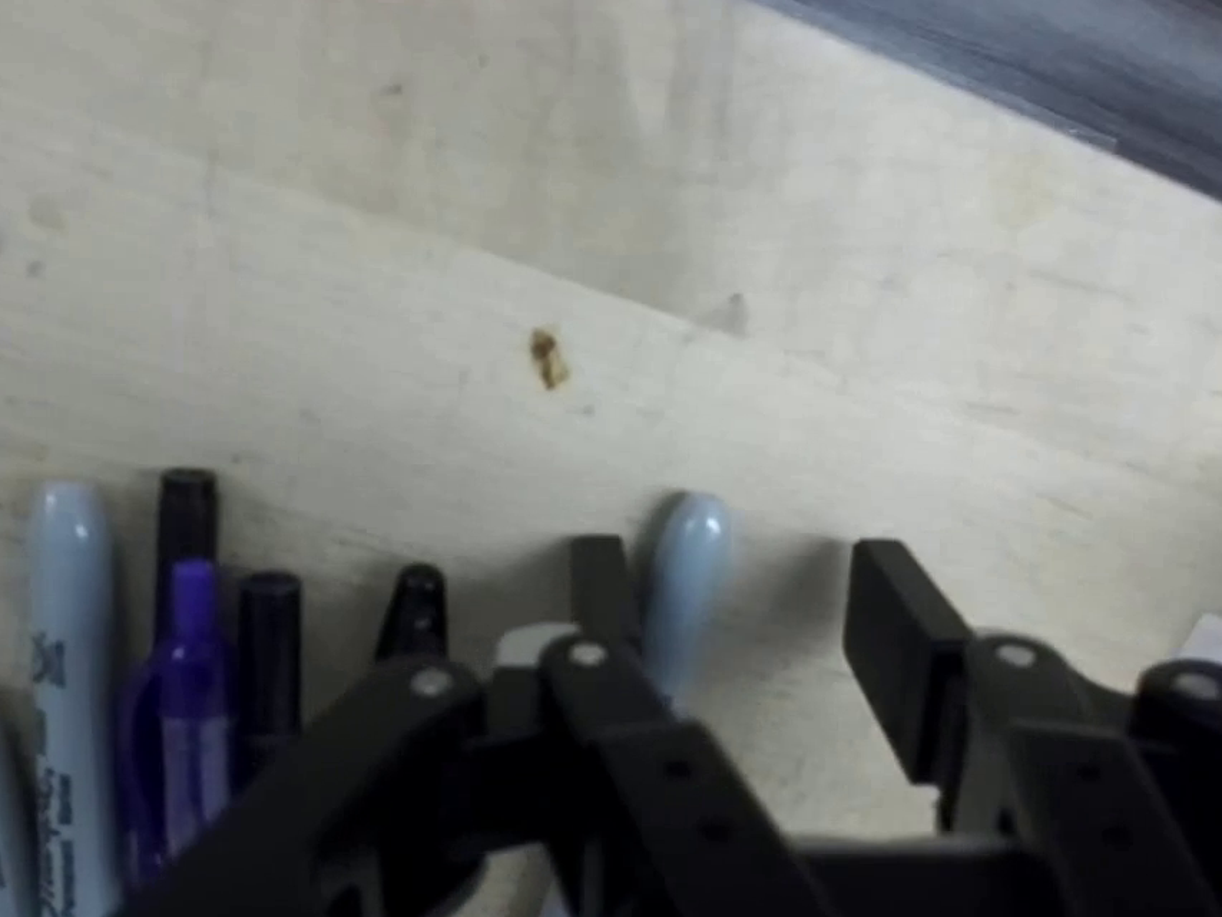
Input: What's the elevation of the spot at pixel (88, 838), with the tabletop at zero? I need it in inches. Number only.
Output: 0.6
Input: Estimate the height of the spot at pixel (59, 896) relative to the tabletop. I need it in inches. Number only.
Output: 0.6
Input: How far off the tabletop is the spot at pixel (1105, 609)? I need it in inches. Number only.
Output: 0.0
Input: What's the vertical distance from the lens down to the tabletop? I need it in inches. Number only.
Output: 6.1
